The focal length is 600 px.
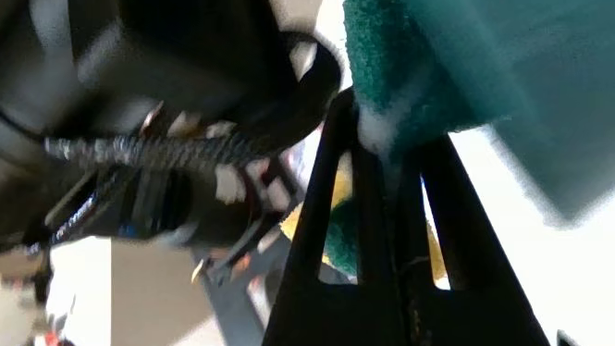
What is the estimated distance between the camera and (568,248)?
0.292 meters

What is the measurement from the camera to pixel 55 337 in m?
1.764

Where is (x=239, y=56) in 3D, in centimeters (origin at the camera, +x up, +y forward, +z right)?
(2.9, 14.7, -1.7)

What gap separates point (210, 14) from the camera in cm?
14.4

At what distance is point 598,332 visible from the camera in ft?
0.937

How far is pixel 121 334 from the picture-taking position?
1678mm

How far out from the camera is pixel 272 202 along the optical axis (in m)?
0.587

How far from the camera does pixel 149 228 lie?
0.522 m

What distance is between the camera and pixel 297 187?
23.31 inches

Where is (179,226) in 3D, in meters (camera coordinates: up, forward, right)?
(-0.046, 0.537, -0.113)

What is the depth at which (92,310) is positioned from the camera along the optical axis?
1.619 metres
